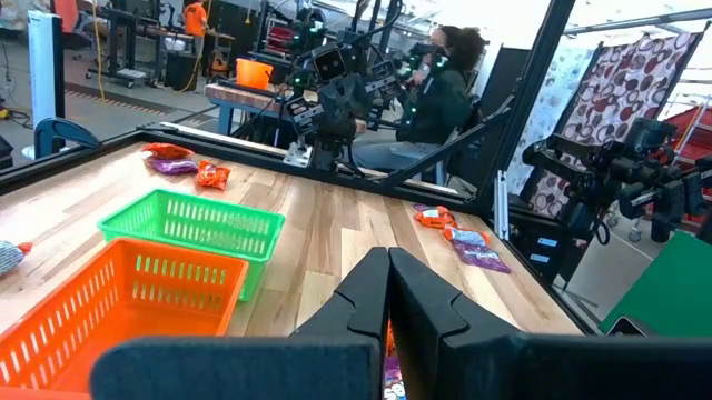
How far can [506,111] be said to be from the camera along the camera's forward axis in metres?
0.731

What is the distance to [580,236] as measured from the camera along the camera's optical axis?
840mm

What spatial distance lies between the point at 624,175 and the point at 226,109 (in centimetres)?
160.5

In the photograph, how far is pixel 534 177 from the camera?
11.059ft

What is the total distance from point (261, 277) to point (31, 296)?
7.65 inches

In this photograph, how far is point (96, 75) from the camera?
15.652 ft

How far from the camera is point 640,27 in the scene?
3.051 meters

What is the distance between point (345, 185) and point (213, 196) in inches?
11.27

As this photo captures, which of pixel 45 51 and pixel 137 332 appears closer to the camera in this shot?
pixel 137 332

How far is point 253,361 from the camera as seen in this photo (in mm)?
35

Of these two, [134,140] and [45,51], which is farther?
[45,51]

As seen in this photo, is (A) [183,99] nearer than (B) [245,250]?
No

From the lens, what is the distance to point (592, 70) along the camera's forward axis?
3.081 m

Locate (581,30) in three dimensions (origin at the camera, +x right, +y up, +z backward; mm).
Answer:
(2119, 1643, -3387)

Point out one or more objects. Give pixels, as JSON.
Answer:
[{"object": "person", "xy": [446, 90]}]

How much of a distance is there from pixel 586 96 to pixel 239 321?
11.639 feet

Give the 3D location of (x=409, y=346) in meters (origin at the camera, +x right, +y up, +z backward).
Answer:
(0.011, -0.031, -0.078)

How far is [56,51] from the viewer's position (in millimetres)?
2595
